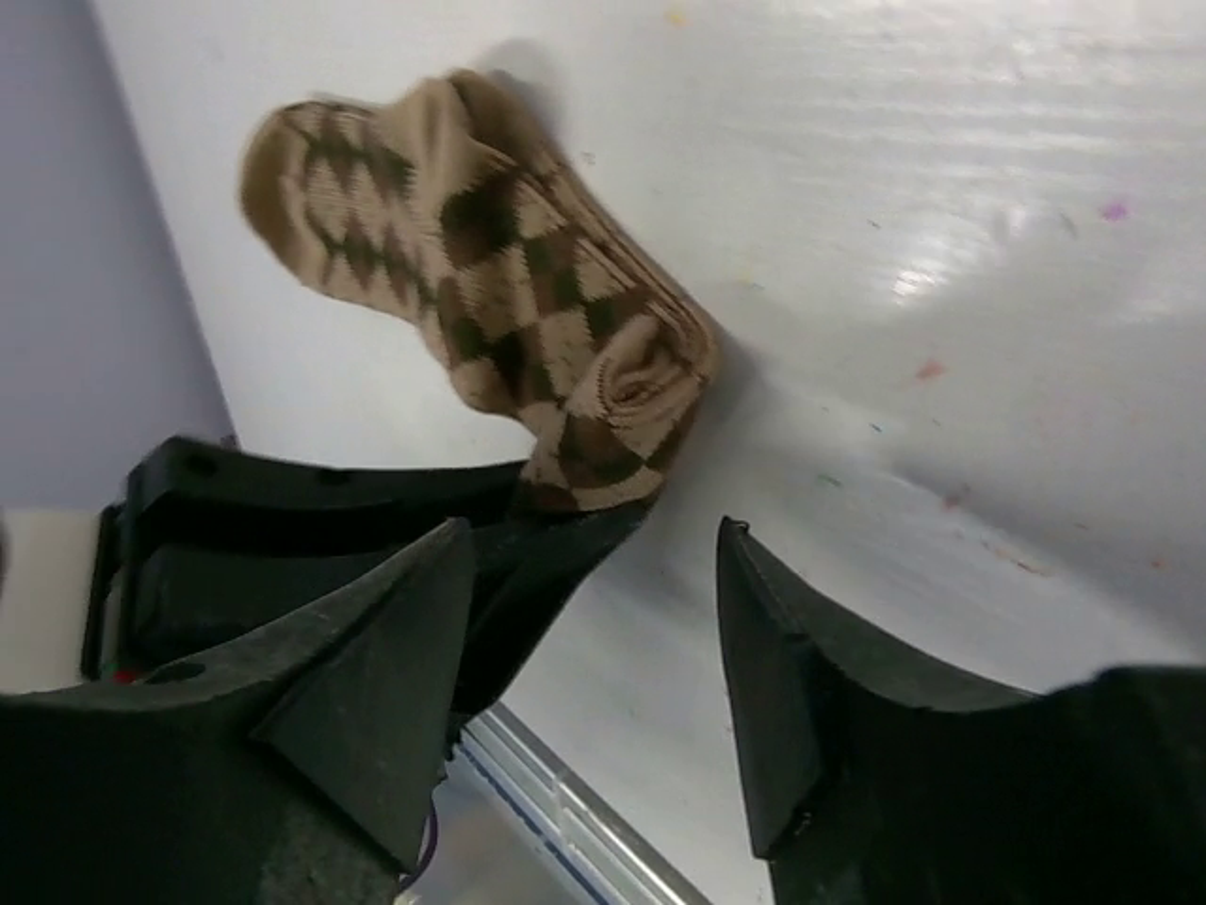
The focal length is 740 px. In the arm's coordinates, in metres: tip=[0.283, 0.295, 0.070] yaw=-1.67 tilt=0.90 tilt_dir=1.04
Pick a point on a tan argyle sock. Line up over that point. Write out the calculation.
Tan argyle sock: at (428, 208)
Where the gripper would land: (775, 444)
Offset right in the image ≈ -0.106 m
Offset up in the image ≈ 0.044 m
Image right, in the arm's axes = (cos(yaw), sin(yaw)) = (cos(-1.67), sin(-1.67)) = (-0.099, -0.995)
Image up, in the arm's axes = (-sin(yaw), cos(yaw)) = (0.995, -0.099)
Move = offset right * image right + offset up * image up = -0.106 * (-0.099, -0.995) + 0.044 * (0.995, -0.099) = (0.054, 0.101) m
Goal = tip + move = (0.283, 0.295) + (0.054, 0.101) = (0.337, 0.396) m
Distance to move = sqrt(0.054^2 + 0.101^2) = 0.115 m
Lined up before moving (within 0.02 m)? 0.115 >= 0.02, so no
